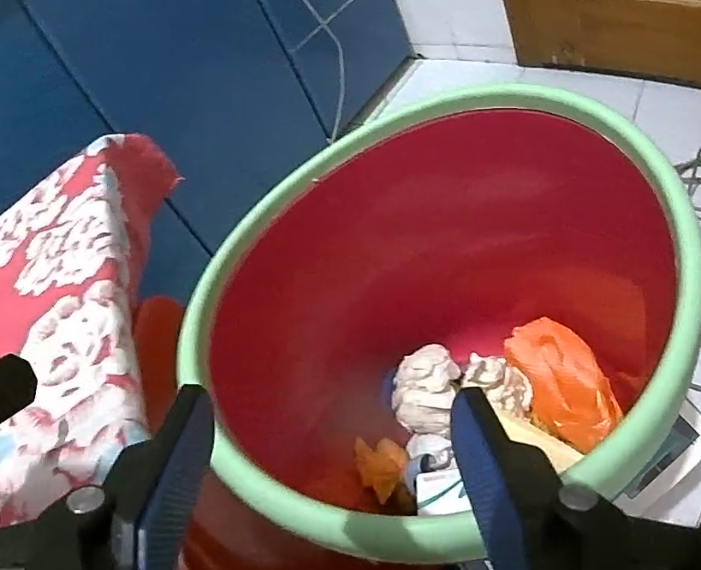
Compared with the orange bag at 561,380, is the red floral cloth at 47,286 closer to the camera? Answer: yes
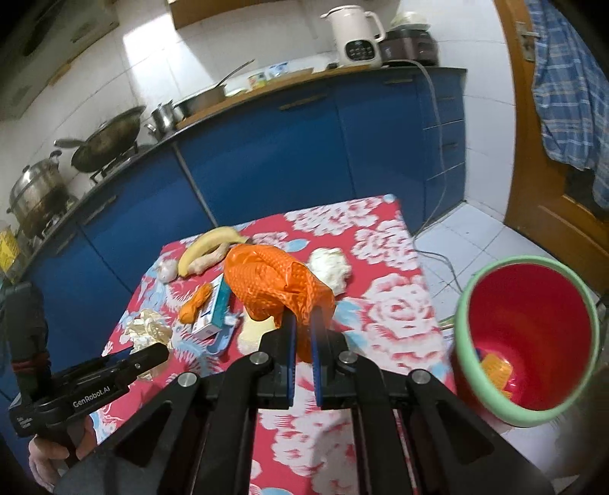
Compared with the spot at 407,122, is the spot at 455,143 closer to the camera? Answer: no
